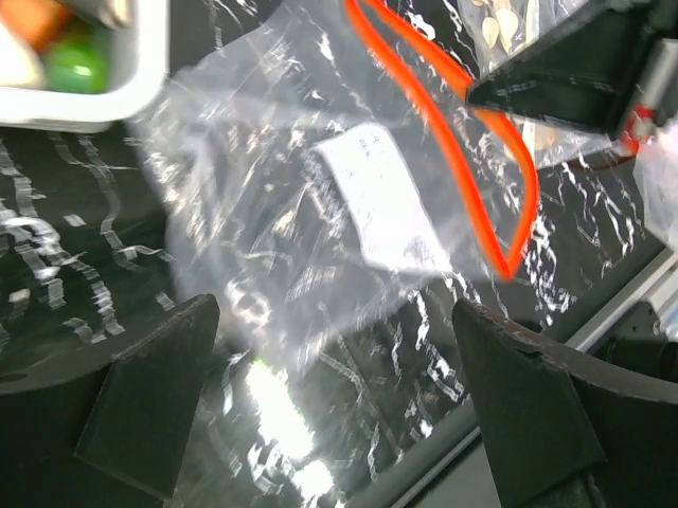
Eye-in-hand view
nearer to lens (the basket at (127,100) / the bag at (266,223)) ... the basket
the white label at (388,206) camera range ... 38.8 centimeters
